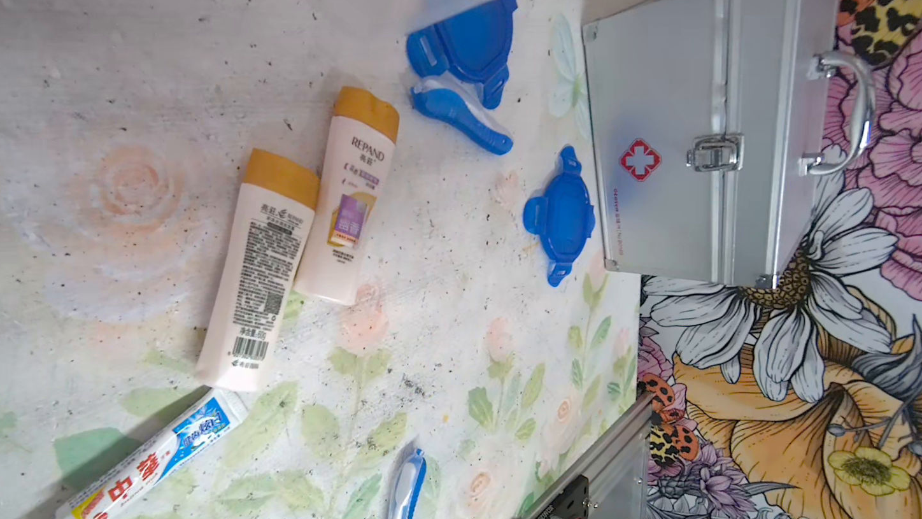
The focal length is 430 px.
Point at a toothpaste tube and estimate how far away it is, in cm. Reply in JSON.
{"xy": [205, 423], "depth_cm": 23.5}
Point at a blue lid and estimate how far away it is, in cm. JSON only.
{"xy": [464, 43], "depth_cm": 31.2}
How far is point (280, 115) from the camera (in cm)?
24.5
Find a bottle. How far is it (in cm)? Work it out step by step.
Position in the image: (362, 136)
Edge pixels: (325, 299), (372, 94)
Size in the image = sqrt((372 - 325)^2 + (299 - 94)^2) = 210 px
True size ≈ 11.8 cm
Depth = focal length * true size / size in the image = 430 * 11.8 / 210 = 24.2 cm
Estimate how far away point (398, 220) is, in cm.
31.0
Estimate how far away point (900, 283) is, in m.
0.455
